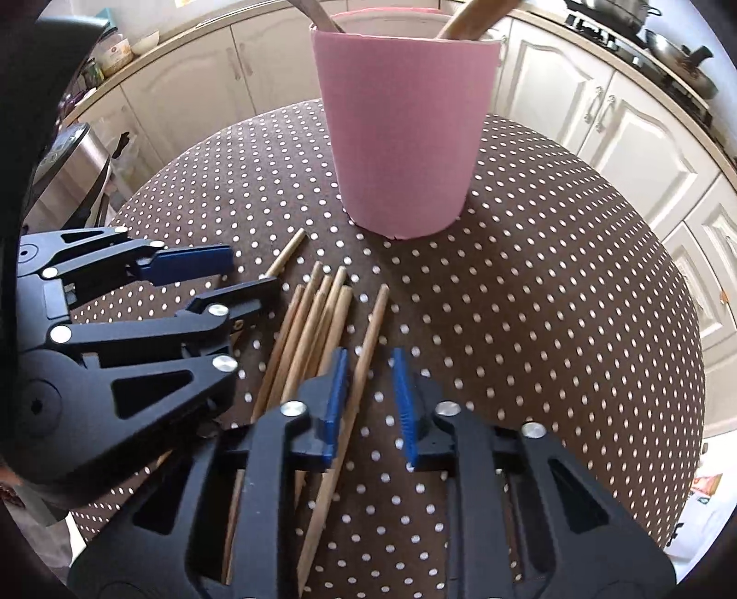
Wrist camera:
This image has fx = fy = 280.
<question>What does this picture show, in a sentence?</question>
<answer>It shows black and blue grippers near thin wooden sticks and a pink cup on a dotted tablecloth in a kitchen.</answer>
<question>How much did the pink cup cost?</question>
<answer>Can't tell from the photo.</answer>
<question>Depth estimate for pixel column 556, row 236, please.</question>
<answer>About 164 mm.</answer>
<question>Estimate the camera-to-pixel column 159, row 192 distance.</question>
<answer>Maybe 203 mm.</answer>
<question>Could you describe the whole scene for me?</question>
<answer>Black grippers with blue tips reach over a table covered in a brown cloth with white dots, where several thin wooden sticks lie. A pink cup with utensils in it stands behind the sticks. Around the table is a kitchen with pale cabinets and a stove with pans at the upper right.</answer>
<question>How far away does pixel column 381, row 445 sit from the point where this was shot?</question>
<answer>Its depth is about 115 mm.</answer>
